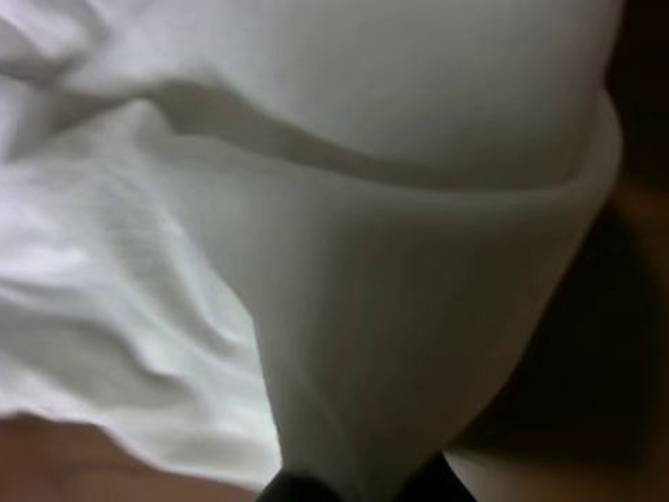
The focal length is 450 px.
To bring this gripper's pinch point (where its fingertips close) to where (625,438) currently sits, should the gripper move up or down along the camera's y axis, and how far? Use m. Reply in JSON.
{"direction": "down", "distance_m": 0.033}

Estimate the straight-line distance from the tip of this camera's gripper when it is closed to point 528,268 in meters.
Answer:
0.09

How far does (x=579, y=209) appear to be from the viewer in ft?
0.45

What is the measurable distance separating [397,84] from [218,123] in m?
0.08

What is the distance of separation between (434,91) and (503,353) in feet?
0.31

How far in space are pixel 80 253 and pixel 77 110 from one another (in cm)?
6.5

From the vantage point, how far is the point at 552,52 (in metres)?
0.13

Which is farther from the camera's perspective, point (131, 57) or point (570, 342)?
point (131, 57)

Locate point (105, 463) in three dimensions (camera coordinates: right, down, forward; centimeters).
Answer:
(-13.5, 12.6, 27.7)

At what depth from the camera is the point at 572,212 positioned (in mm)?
138

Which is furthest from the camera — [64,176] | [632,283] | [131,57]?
[64,176]

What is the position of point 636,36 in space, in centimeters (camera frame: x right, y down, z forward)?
(8.4, -5.9, 11.8)

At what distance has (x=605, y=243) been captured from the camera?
0.448 feet

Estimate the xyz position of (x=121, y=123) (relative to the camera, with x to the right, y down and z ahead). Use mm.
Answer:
(-89, -54, 196)

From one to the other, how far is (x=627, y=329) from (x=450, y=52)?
10.8cm

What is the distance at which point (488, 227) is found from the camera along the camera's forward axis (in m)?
0.15

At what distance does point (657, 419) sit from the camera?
147 mm

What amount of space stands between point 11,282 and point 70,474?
0.13m

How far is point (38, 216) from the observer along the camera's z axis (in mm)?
224

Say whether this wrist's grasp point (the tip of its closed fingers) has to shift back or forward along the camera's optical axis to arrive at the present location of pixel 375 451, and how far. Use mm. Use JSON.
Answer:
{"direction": "back", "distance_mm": 30}

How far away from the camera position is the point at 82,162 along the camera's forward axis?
0.21 m

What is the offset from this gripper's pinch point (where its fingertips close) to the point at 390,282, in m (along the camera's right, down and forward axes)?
(0.013, -0.023, 0.064)

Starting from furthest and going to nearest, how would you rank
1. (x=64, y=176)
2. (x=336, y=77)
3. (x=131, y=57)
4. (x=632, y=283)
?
(x=64, y=176) → (x=131, y=57) → (x=336, y=77) → (x=632, y=283)

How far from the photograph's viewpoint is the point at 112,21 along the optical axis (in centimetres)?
18.6

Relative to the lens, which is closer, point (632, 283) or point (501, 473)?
point (632, 283)

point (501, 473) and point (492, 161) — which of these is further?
point (501, 473)

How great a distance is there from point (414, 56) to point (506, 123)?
0.04 meters
